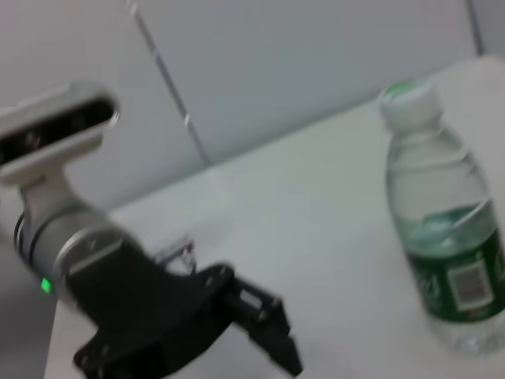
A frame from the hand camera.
The real-world length of the bottle at <448, 227> comes to approximately 17.8 centimetres.
Width-wise, the bottle at <448, 227> comes in at 5.6 centimetres.
Measured from the camera, the bottle at <448, 227> is 34.7 centimetres away.
